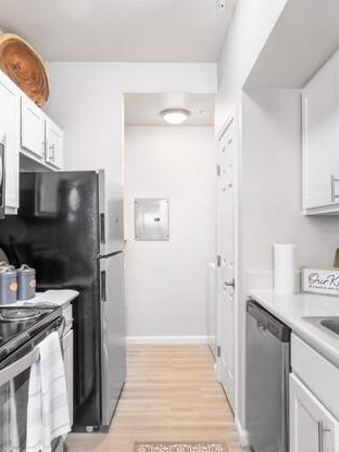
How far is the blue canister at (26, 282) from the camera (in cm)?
209.0
